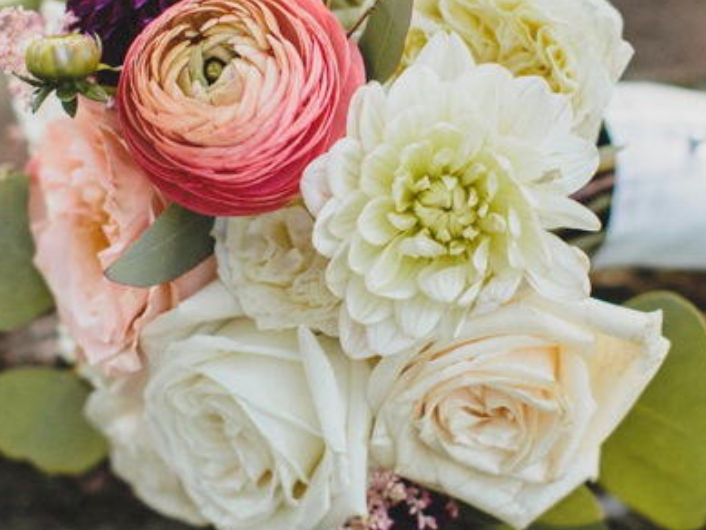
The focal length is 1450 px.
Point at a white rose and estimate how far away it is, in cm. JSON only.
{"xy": [514, 402], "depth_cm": 36.8}
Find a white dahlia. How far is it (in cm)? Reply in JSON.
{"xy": [449, 200], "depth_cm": 34.3}
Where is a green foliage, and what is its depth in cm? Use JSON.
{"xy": [676, 429], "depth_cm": 41.2}
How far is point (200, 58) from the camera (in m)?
0.350
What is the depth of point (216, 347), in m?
0.369
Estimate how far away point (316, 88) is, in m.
0.345
